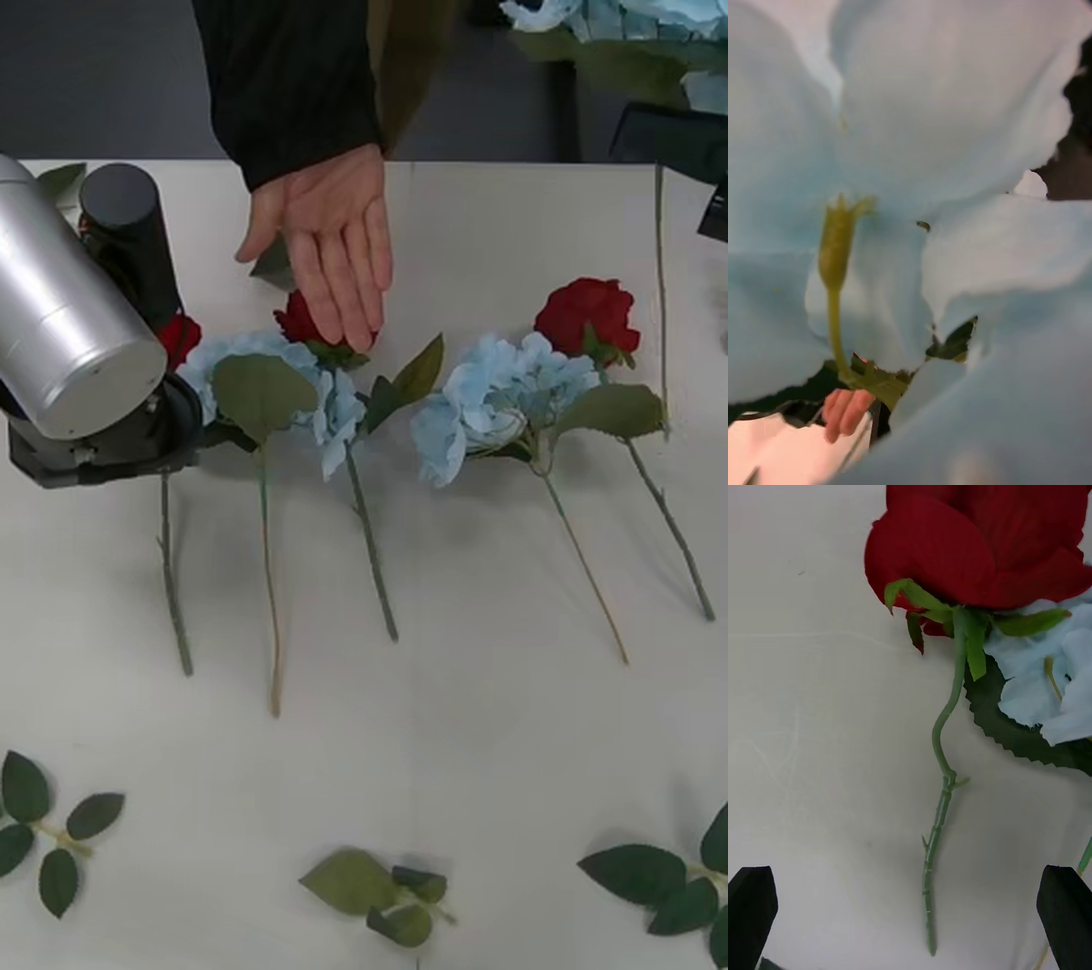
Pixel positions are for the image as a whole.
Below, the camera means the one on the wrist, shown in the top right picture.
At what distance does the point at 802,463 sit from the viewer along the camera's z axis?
51.3cm

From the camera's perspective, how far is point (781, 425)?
0.625 metres

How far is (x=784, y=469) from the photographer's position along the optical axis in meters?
0.526

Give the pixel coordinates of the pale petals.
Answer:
[911, 190]

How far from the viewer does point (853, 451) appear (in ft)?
1.562

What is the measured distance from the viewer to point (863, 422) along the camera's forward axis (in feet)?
1.678

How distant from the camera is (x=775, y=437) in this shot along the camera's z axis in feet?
1.990

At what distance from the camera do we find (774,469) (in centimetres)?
54.0
